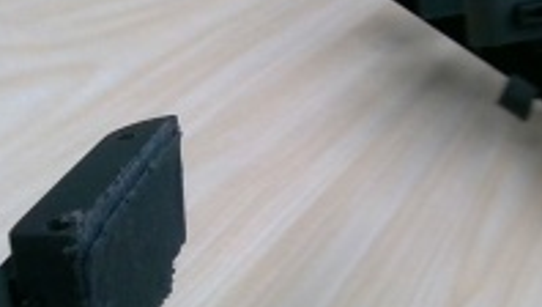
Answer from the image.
How far is the surface at (42, 67) from where the picture was taken? Round it.

0.24 meters.

Camera-wise, the surface at (187, 272) or the surface at (340, 4), which is closer?

The surface at (187, 272).

What's the straight distance from the surface at (42, 67) over to the surface at (275, 26)? Round it.

0.12 meters.

Is the surface at (299, 127) set back farther from the camera than the surface at (275, 26)?

No.

Depth of the surface at (297, 67) from the viewer? Round it.

0.30 meters.

